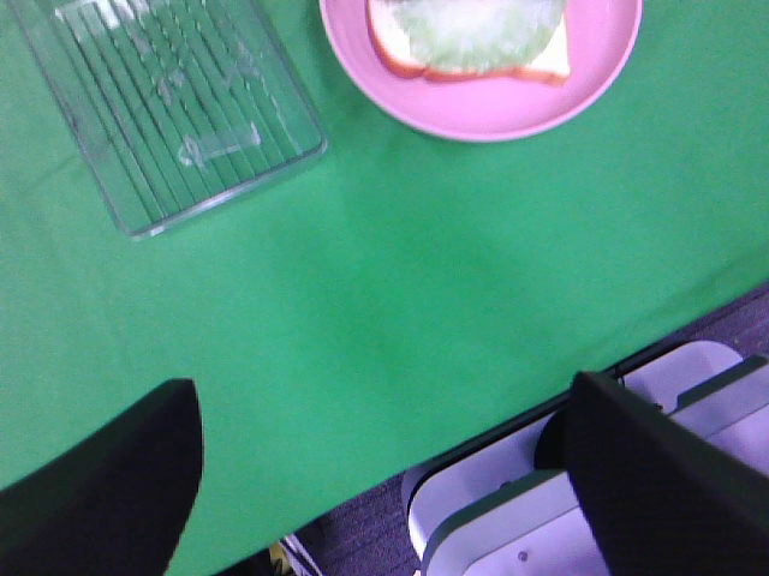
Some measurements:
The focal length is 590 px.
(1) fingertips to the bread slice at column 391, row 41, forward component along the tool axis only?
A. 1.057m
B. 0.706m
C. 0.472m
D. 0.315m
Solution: D
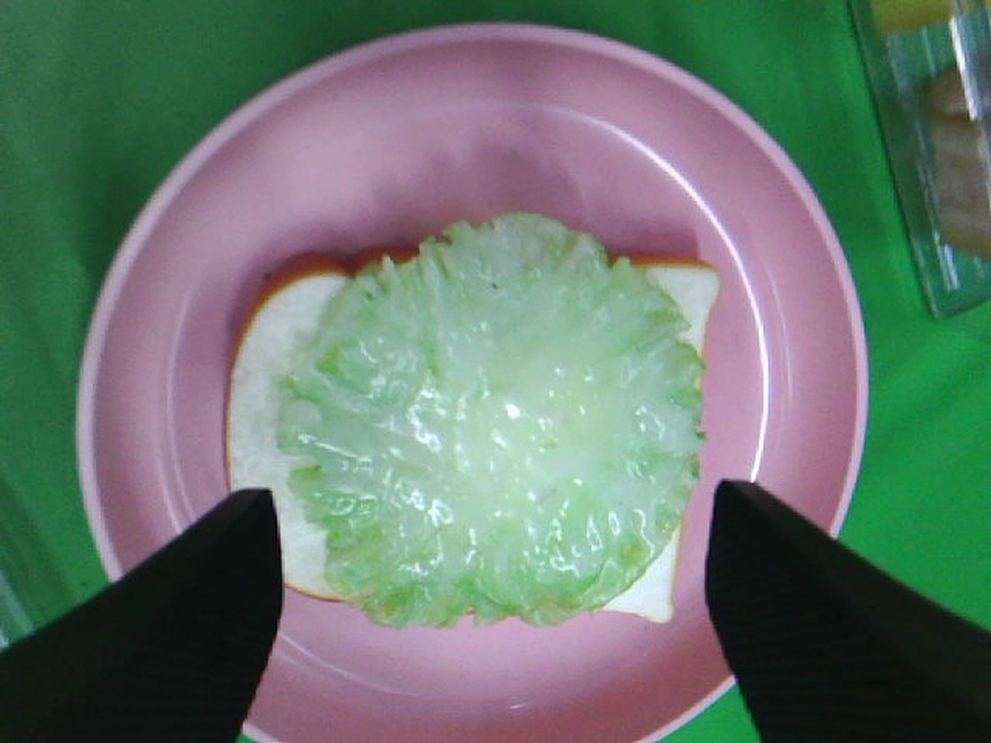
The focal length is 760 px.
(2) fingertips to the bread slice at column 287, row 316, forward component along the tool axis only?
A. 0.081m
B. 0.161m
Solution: A
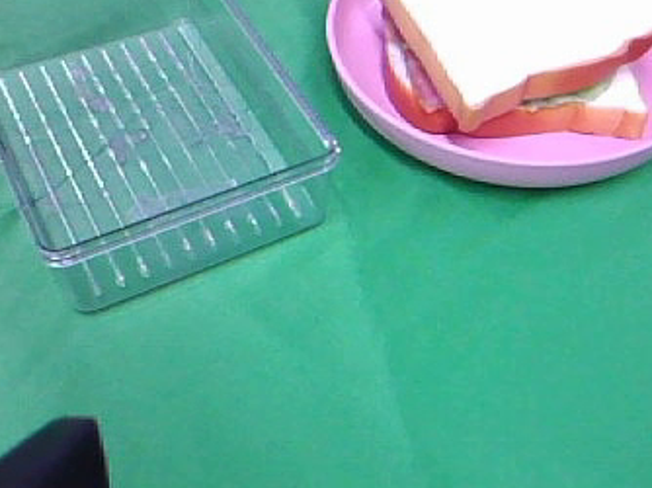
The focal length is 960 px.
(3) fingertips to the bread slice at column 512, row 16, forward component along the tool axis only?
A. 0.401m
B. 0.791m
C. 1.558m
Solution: A
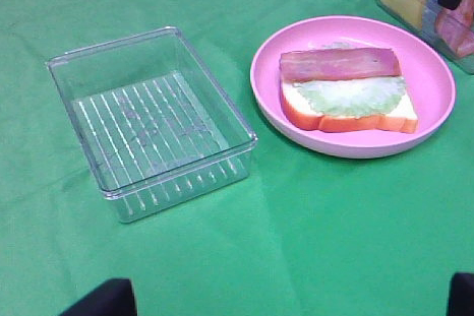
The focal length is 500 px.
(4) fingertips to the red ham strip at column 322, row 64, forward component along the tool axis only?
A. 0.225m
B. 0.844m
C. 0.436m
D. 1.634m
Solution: C
